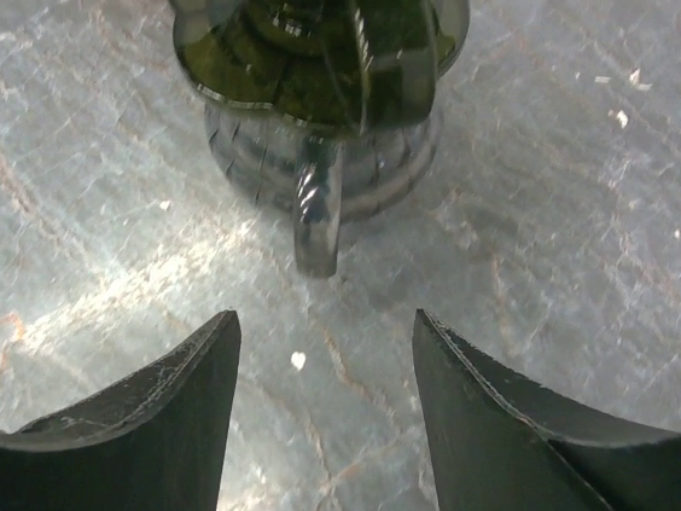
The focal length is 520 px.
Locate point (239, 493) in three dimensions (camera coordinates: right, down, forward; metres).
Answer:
(-0.044, 0.104, 0.224)

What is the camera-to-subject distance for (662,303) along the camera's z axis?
24.8cm

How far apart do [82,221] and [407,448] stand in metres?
0.19

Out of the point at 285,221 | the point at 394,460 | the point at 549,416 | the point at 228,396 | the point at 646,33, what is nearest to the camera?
the point at 549,416

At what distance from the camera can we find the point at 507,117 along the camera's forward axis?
266mm

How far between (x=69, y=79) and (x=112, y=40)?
0.03 meters

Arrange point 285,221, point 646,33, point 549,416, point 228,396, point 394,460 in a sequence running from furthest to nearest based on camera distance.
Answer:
point 646,33, point 285,221, point 394,460, point 228,396, point 549,416

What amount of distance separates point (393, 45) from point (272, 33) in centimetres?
6.7

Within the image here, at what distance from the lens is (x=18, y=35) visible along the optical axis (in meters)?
0.27

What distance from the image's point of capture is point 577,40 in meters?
0.28

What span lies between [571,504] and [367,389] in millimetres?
184

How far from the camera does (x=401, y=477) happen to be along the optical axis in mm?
228

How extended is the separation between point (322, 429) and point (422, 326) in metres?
0.12

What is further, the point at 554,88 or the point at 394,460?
the point at 554,88

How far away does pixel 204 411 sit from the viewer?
105mm

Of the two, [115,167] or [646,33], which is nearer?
[115,167]

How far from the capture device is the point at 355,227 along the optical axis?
0.25m

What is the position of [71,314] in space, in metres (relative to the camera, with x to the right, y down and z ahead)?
(-0.125, 0.028, 0.239)

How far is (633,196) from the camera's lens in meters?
0.26

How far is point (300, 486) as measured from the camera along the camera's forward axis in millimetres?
226

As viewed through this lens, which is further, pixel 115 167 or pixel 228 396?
pixel 115 167

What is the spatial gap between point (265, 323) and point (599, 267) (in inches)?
6.37

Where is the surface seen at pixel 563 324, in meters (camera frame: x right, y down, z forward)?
(0.104, 0.032, 0.245)
